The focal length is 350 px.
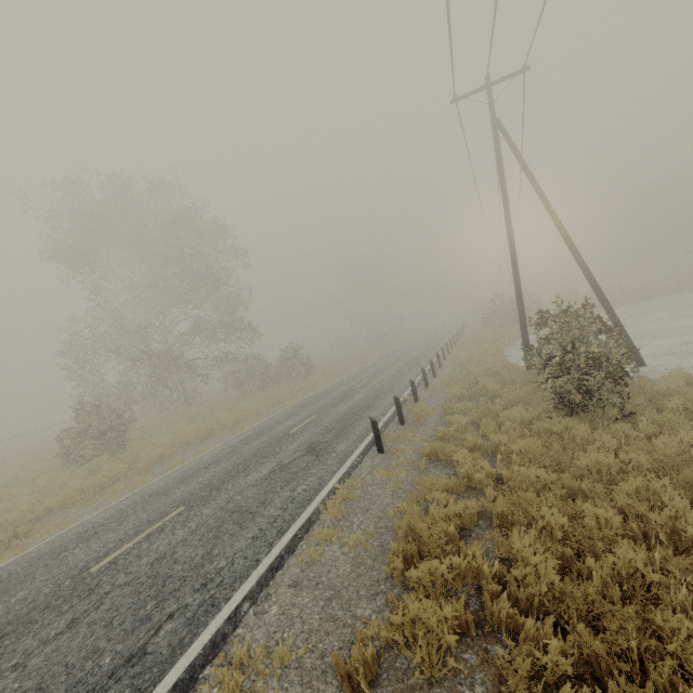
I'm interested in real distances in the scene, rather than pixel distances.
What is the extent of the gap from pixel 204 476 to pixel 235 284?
25946 mm

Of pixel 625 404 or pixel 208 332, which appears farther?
pixel 208 332

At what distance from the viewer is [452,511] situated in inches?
229

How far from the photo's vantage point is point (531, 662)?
349cm

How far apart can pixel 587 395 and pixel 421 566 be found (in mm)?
6697

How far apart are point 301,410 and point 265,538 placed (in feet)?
35.3

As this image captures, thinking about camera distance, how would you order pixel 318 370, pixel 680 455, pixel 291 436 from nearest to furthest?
1. pixel 680 455
2. pixel 291 436
3. pixel 318 370

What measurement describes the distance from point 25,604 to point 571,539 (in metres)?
9.14

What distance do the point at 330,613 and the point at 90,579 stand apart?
485cm

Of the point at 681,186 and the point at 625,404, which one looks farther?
the point at 681,186

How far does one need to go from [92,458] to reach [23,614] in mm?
13321

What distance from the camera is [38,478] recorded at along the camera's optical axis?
55.0ft

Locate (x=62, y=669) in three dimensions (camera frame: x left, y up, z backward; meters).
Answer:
(3.68, -4.18, -4.48)

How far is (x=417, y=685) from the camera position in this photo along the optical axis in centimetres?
352

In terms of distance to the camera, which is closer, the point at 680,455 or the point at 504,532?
the point at 504,532

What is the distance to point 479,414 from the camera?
10.4m

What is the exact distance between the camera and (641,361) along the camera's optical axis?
13.0m

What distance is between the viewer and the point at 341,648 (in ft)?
13.6

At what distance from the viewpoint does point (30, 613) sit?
5.77 metres

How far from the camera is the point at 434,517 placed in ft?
19.7

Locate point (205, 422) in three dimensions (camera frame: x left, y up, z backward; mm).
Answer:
(8054, -4351, -19750)

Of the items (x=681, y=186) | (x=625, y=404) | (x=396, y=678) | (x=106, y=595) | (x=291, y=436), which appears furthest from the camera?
(x=681, y=186)
